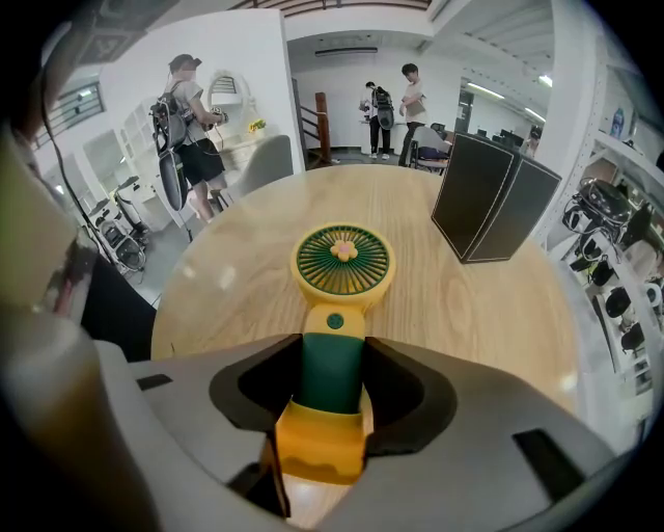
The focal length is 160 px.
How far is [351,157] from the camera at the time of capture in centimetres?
320.7

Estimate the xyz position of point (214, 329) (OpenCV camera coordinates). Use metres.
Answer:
(-0.111, 0.063, 0.119)

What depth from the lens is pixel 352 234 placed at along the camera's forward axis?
11.6cm

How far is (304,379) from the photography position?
7.5 cm

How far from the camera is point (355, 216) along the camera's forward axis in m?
0.216

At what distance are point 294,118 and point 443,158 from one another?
1.592 m

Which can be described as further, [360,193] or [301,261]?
[360,193]

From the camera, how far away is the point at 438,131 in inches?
88.98

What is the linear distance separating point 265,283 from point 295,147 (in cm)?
182.7

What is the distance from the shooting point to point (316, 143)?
140.82 inches

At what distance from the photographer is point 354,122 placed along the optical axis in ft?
10.047

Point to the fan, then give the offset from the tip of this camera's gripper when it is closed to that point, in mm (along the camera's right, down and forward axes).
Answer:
(341, 264), offset (12, -51, 0)

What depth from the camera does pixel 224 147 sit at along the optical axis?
1.144 m

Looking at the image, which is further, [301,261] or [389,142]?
[389,142]

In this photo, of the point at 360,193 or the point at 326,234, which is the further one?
the point at 360,193

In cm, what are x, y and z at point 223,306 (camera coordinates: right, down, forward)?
(-11.0, 4.4, 13.6)

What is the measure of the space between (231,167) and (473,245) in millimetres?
1820

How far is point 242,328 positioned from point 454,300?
191 mm

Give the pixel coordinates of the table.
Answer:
(488, 311)
